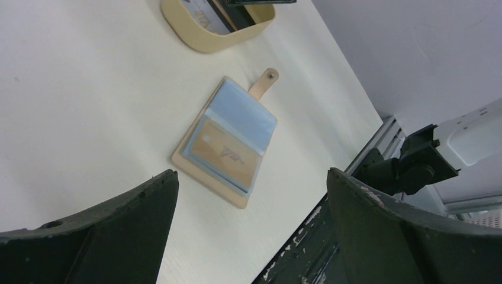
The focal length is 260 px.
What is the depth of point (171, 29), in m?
0.334
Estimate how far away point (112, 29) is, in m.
0.283
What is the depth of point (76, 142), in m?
0.224
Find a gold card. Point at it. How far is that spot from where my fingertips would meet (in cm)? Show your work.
Where the fingertips would meet: at (251, 174), depth ≈ 14.9 cm
Gold card: at (218, 147), depth ≈ 30.3 cm
Ahead = object depth - fingertip depth = 30.3 - 14.9 = 15.4 cm
Right of the fingertips ≈ -4.1 cm
Down from the fingertips ≈ -1.3 cm
Straight-line distance = √(ahead² + right² + down²) = √(15.4² + (-4.1)² + (-1.3)²) = 16.0 cm
